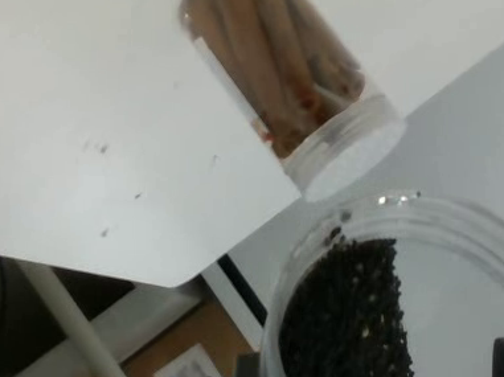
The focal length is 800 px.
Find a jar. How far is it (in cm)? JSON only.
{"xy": [308, 101], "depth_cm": 38.6}
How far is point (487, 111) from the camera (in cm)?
107.6
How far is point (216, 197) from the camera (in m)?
0.710
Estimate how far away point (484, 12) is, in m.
0.719
